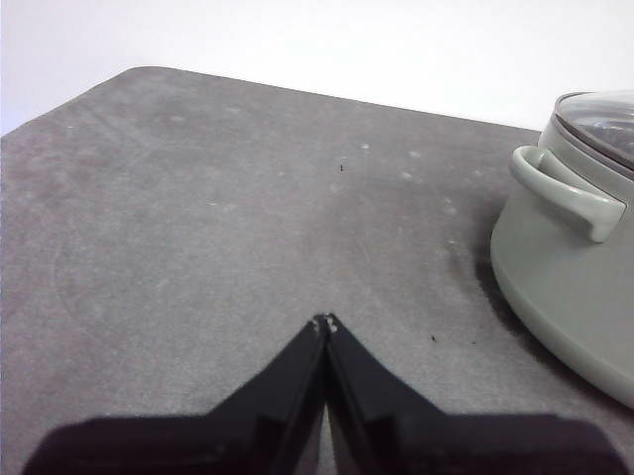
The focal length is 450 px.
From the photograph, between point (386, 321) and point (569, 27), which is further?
point (569, 27)

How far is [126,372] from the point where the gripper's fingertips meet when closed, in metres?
0.165

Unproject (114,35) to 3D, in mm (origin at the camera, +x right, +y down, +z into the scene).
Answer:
(-336, -325, 723)

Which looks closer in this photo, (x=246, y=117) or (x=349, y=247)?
(x=349, y=247)

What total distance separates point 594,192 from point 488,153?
40.2 centimetres

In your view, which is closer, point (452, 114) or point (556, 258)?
point (556, 258)

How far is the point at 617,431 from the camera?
26.4 cm

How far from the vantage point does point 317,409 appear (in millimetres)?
115

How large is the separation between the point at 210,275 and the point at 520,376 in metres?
0.220

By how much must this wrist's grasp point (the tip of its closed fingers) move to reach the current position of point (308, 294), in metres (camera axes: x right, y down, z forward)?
(-0.011, 0.014, 0.191)

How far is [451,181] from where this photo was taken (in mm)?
533

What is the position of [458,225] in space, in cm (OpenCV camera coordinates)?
(13.2, -1.3, 44.5)

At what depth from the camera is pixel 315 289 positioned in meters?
0.331

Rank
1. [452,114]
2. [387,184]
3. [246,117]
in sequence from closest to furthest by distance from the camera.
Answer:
[387,184]
[246,117]
[452,114]

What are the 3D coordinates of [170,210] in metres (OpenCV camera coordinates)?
(-0.133, -0.024, 0.390)

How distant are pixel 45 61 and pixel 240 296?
2.245 ft

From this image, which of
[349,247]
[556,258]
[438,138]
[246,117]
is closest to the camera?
[556,258]

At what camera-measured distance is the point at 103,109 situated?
1.836 ft

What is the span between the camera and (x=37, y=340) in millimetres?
256

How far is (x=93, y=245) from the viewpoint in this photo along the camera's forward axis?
33.4 centimetres

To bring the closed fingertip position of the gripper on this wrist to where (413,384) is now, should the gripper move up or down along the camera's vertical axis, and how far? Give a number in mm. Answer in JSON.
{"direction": "down", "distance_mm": 62}

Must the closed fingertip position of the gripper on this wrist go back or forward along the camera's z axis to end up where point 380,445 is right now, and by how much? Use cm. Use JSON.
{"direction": "back", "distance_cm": 6.9}

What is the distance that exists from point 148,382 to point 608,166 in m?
0.275

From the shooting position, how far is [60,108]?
54.3cm

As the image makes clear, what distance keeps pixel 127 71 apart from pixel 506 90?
0.609m

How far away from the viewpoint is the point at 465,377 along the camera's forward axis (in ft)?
0.926

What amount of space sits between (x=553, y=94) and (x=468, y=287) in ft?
1.760
